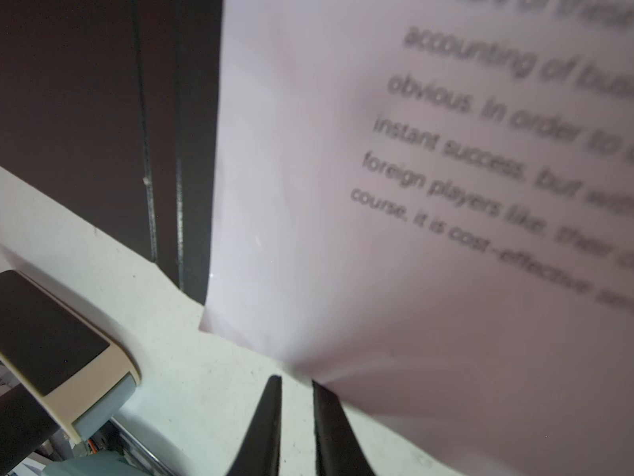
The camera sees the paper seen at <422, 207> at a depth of 6 cm.
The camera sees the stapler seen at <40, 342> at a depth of 15 cm.
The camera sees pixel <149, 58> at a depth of 7 cm.
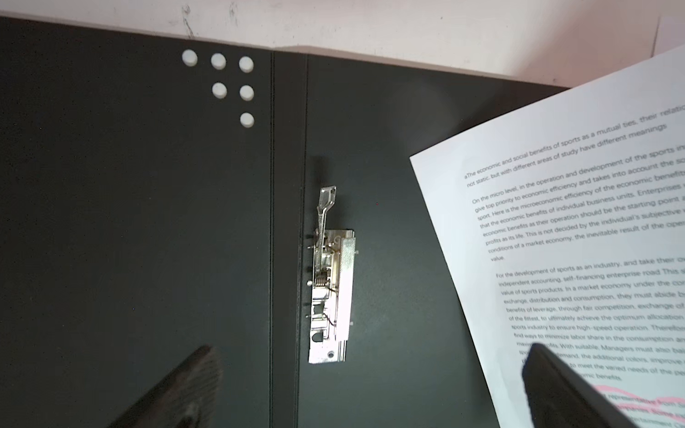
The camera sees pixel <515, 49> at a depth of 20 cm.
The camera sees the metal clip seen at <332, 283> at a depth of 22 cm.
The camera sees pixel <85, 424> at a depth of 23 cm.
